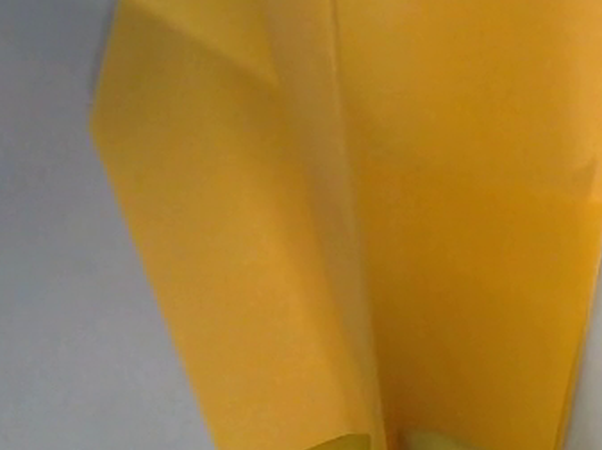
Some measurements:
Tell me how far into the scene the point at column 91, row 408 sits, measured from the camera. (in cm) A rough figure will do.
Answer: 13 cm from the camera.
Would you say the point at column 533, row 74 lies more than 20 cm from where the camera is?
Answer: no
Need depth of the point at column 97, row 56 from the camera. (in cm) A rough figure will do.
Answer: Around 14 cm.
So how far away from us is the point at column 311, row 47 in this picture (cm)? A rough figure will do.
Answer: The depth is 11 cm.
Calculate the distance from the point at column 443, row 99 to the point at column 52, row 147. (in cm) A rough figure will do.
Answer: About 8 cm, straight-line.
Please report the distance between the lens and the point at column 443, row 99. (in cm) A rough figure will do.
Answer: 10 cm or so.
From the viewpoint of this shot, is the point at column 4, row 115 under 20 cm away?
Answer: yes
